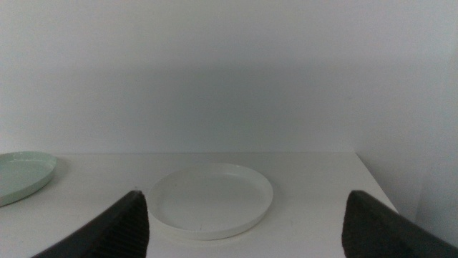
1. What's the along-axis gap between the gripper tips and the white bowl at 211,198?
About 33.2 centimeters along the axis.
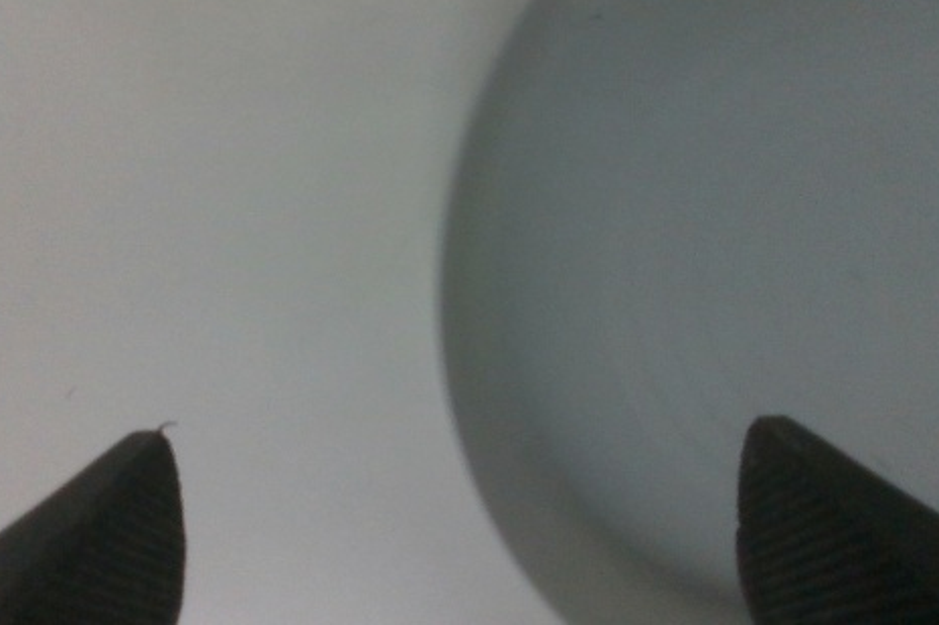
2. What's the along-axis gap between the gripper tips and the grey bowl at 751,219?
About 6.6 centimeters along the axis.
